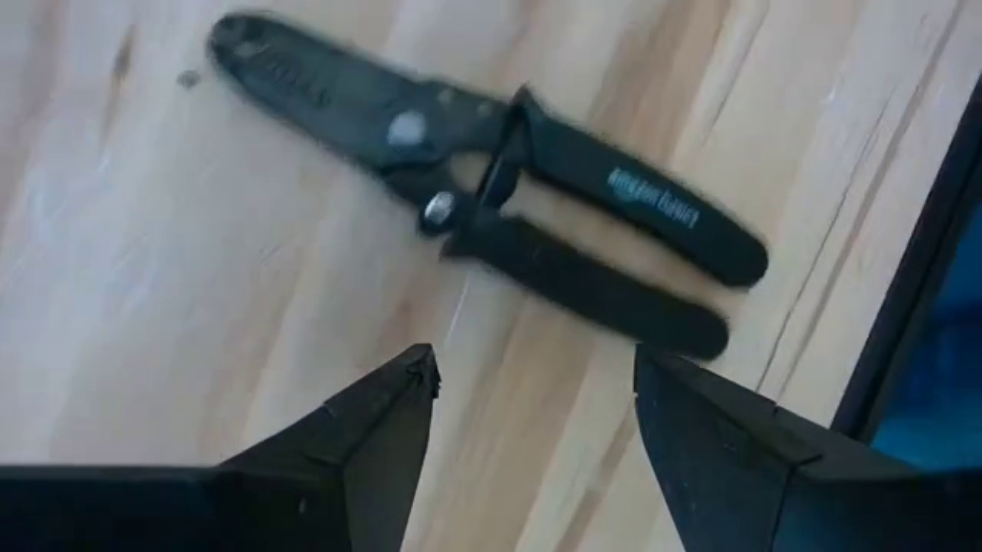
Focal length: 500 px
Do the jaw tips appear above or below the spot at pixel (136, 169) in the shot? below
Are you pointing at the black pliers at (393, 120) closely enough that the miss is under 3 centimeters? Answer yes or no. no
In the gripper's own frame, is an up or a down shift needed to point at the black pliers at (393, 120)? up
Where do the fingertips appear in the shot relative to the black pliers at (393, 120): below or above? below
